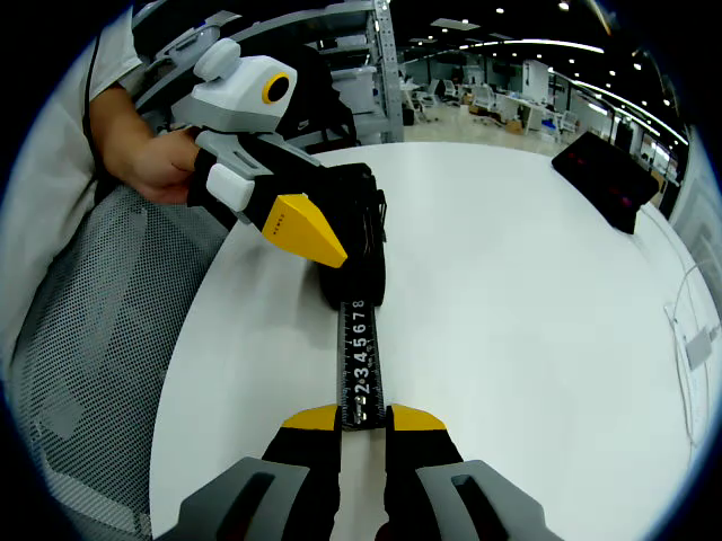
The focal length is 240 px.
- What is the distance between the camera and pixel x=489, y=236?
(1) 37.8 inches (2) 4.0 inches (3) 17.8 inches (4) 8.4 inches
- 4
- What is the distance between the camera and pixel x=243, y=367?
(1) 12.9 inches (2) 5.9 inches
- 2
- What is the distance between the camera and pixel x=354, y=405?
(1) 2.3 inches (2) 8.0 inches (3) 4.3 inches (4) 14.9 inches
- 3
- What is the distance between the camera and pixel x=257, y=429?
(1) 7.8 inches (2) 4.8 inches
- 2
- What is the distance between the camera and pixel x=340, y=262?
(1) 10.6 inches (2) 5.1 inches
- 2
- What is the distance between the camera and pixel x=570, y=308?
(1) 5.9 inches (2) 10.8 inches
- 1
